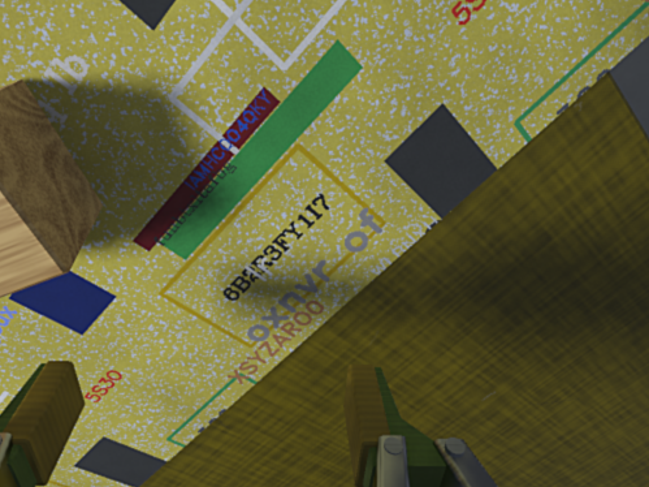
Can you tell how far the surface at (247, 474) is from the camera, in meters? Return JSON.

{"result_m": 0.260}

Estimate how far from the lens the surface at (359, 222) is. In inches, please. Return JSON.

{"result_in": 7.3}

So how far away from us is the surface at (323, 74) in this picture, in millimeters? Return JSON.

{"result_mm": 154}

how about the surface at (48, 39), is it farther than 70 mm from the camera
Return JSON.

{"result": true}

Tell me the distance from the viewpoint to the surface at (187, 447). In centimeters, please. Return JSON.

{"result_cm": 23.8}

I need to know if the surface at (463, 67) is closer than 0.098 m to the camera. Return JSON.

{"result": false}

